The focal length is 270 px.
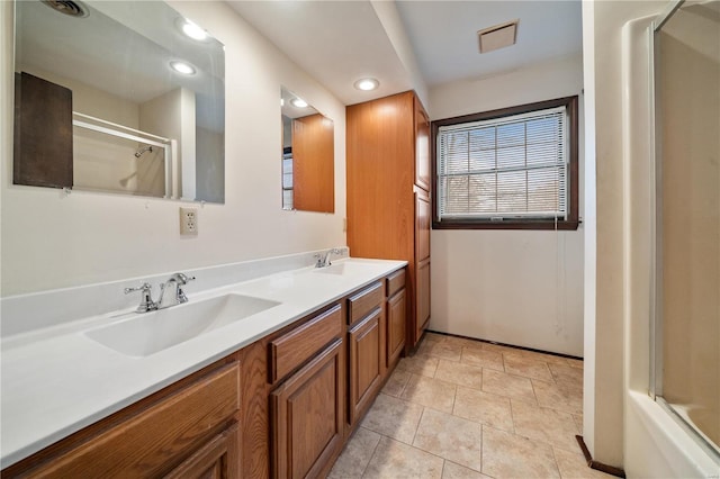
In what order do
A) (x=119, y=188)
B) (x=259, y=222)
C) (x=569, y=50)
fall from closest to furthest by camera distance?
1. (x=119, y=188)
2. (x=259, y=222)
3. (x=569, y=50)

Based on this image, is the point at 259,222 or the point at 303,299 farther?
the point at 259,222

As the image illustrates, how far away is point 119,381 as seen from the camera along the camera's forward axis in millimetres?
518

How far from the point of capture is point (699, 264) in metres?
1.12

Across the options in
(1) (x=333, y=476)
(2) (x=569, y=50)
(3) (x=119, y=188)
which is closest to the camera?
(3) (x=119, y=188)

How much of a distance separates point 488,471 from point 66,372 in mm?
1563

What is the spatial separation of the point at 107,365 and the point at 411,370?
191 centimetres

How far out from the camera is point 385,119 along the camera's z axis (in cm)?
226

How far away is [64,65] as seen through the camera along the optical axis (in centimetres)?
85

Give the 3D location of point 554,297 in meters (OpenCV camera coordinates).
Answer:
(1.66, 0.50, 2.31)

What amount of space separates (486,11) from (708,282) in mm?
1903

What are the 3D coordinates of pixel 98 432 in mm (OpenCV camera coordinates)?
(-442, 326, 456)

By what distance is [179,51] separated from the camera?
3.81 feet

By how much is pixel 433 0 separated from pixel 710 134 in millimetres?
1563

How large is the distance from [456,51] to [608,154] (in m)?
1.52

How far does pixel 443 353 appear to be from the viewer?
2.35m

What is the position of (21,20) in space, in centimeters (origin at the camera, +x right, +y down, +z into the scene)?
(-98, -63, 78)

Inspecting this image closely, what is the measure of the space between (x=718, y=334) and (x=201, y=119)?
2411 mm

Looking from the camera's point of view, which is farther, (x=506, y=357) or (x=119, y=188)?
(x=506, y=357)

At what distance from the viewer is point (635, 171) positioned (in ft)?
3.75

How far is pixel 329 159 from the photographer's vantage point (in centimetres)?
219

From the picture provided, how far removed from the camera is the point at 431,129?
272 cm

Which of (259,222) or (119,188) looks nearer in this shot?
(119,188)
